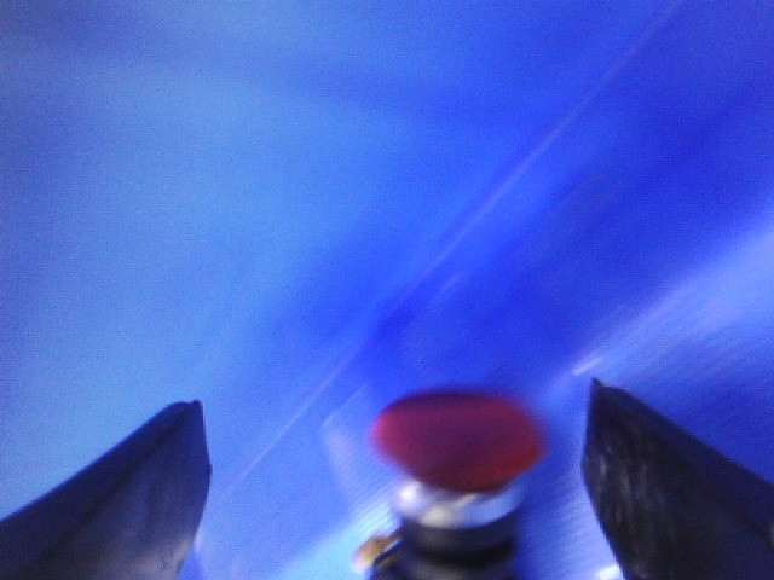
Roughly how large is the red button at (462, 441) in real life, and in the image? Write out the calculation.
Real span ~ 3.7 cm
Opposite edges: (374, 441), (539, 441)
Apparent span = 539 - 374 = 165 px
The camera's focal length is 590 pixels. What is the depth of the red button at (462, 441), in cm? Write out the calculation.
Depth = focal length * real span / apparent span = 590 * 3.7 / 165 = 13.2 cm
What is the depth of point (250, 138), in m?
0.106
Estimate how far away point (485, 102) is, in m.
0.123
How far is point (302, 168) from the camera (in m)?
0.118
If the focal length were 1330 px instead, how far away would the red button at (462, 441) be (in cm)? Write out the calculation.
Depth = focal length * real span / apparent span = 1330 * 3.7 / 165 = 29.8 cm
